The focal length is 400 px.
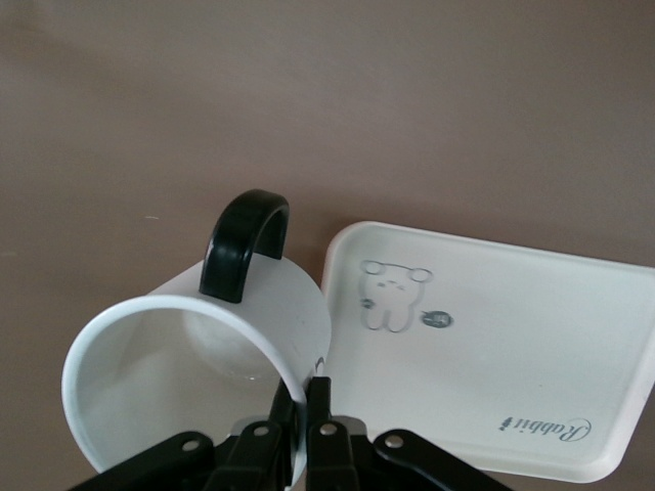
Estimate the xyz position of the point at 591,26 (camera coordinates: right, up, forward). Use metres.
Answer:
(0.192, 0.165, 0.290)

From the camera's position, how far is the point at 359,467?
10.7 cm

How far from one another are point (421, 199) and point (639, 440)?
12.60 inches

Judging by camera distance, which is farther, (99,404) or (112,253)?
(112,253)

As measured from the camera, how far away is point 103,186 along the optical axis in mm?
323

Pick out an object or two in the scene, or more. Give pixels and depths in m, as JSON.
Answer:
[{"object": "white cup", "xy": [154, 368], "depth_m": 0.184}]

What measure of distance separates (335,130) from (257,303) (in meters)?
0.202

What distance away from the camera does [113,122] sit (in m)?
0.310

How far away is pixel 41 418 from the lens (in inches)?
14.92

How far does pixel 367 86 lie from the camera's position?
302mm

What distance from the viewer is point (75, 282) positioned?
344 millimetres

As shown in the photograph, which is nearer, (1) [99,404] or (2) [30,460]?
(1) [99,404]

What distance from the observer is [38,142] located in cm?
31.5

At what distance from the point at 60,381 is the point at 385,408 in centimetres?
30.6

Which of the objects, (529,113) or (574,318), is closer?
(529,113)

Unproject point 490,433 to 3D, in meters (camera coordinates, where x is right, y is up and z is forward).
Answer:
(0.154, -0.176, 0.378)

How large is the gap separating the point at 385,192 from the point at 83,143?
0.805 feet

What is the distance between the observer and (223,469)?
94 mm
